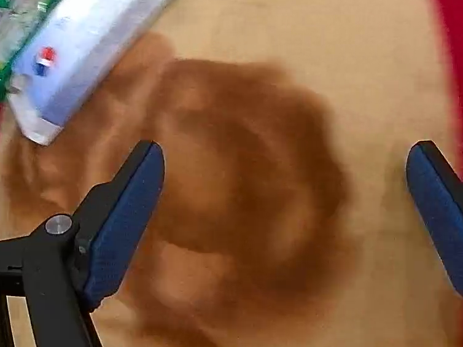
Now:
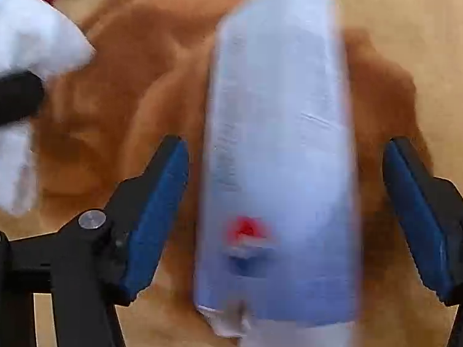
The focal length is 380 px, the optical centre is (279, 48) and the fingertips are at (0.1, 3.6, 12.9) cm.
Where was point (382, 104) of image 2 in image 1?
[312, 126]
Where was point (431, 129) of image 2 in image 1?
[363, 144]
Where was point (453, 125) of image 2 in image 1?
[384, 138]
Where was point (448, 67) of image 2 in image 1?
[372, 79]
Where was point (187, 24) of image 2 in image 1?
[121, 79]
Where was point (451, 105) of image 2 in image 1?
[380, 117]
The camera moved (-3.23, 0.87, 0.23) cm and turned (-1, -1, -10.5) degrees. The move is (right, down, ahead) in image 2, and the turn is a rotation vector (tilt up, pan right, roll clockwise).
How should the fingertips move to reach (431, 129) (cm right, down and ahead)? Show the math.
In image 1: (363, 144)
Lens distortion: too large to triangulate
Estimated depth ≈ 12.7 cm
Right of the camera ≈ 5.5 cm
Down from the camera ≈ 2.9 cm
From the fingertips = (right, down, depth) - fingertips = (5.5, 2.9, 12.7) - (0.1, 3.6, 12.9) = (5.4, -0.7, -0.2) cm
If I closed now, would that point be between the fingertips? no
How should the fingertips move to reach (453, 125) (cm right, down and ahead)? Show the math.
In image 1: (384, 138)
Lens distortion: too large to triangulate
Estimated depth ≈ 12.5 cm
Right of the camera ≈ 6.3 cm
Down from the camera ≈ 2.8 cm
From the fingertips = (right, down, depth) - fingertips = (6.3, 2.8, 12.5) - (0.1, 3.6, 12.9) = (6.2, -0.8, -0.4) cm
If I closed now, would that point be between the fingertips? no
